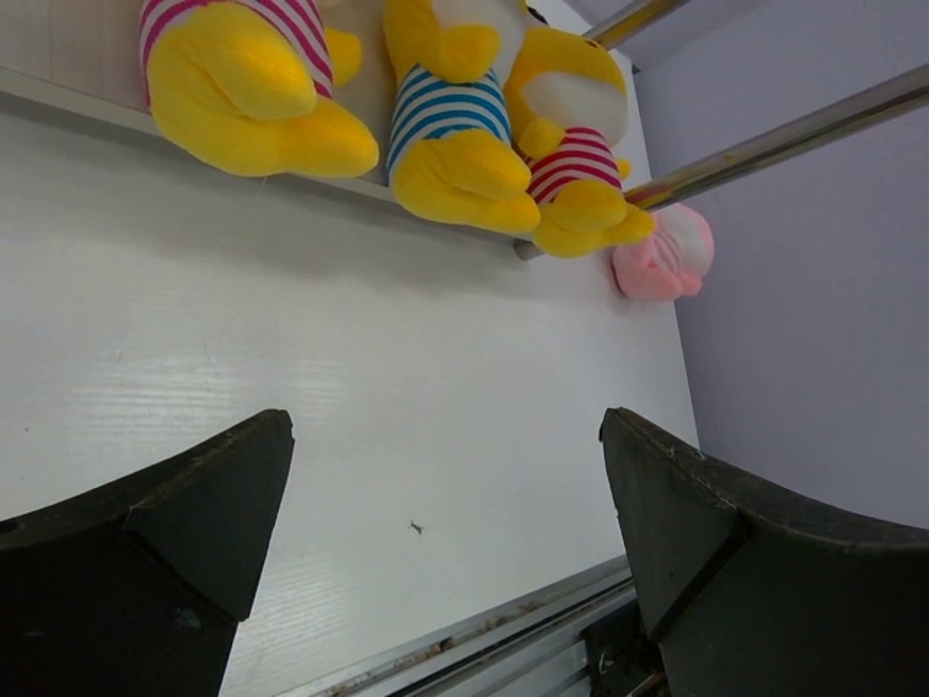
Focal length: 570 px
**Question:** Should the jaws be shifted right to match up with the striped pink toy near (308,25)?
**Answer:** no

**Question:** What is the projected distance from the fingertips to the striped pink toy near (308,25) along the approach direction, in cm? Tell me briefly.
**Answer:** It's 18.2 cm.

